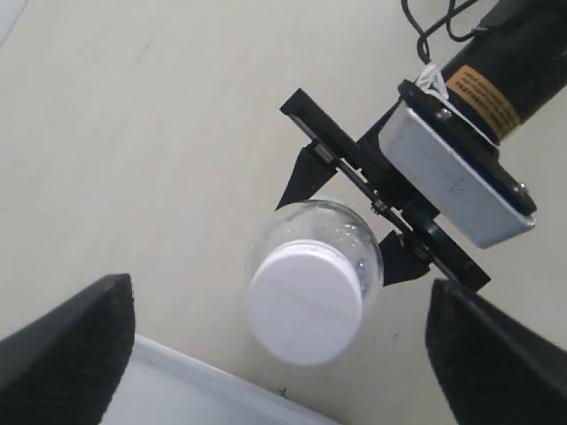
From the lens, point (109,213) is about 39.9 cm away.
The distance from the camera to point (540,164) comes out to 41.8 cm.
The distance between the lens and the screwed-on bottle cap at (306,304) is 16.0 cm.
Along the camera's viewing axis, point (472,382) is 9.7 cm out.
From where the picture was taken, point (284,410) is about 34.9 cm away.
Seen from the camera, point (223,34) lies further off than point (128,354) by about 33.8 cm.
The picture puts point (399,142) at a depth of 19.9 cm.
